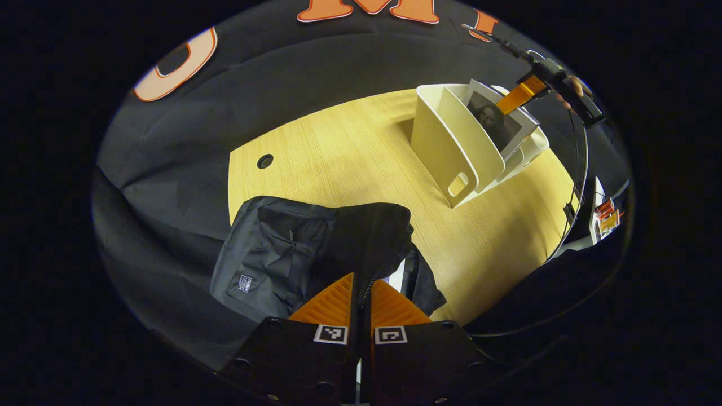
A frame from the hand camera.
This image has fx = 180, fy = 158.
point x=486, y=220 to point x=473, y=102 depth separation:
8.7 cm.
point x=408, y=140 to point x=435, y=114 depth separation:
18.0 cm.
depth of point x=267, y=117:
43.8 cm.
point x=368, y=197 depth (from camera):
39.7 cm.
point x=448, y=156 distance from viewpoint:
29.7 cm.
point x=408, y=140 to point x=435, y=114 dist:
18.1 cm.
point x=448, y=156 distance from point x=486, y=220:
20.6 cm.
